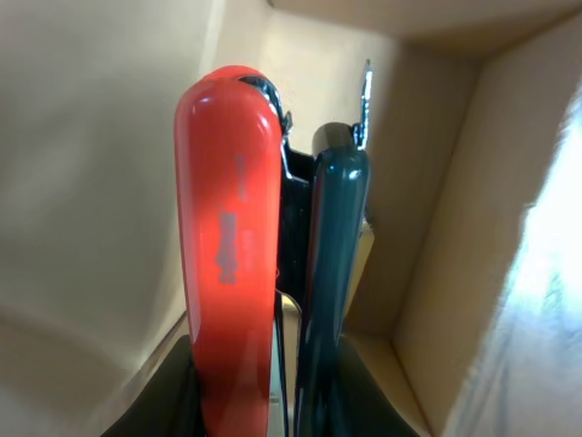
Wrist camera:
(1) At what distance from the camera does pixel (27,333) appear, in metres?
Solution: 0.274 m
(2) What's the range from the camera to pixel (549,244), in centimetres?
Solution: 25.6 cm
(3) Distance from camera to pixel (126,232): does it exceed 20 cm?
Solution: yes
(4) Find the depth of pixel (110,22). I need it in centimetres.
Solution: 23.7 cm
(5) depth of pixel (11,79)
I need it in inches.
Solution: 9.6 in
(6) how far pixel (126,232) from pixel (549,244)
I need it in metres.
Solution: 0.272 m
